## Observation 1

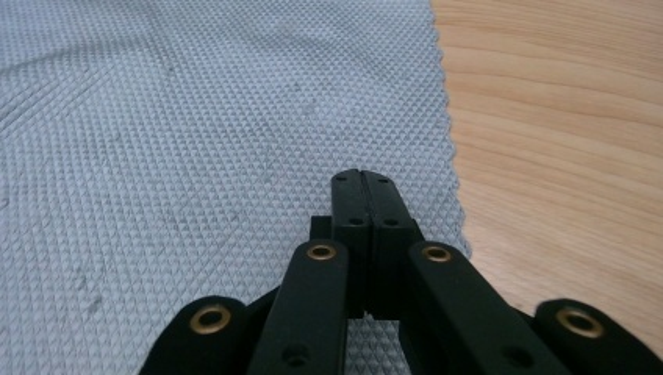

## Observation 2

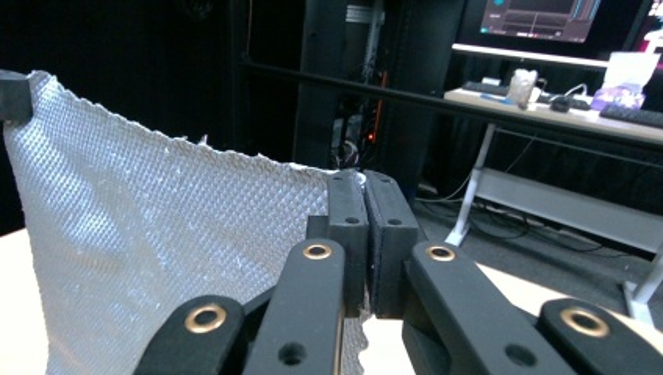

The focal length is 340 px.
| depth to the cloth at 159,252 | 0.174 meters |
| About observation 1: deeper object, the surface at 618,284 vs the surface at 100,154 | the surface at 100,154 |
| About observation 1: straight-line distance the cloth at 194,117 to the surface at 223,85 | 0.022 meters |
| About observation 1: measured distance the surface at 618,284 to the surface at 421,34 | 0.141 meters |
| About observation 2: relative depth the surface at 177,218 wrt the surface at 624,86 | -0.975 meters |
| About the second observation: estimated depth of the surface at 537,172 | 1.738 meters |
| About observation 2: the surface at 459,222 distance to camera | 1.663 meters |
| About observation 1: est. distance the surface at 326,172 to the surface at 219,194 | 0.044 meters |
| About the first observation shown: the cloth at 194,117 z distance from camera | 0.156 meters |
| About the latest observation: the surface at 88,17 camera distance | 1.092 meters |
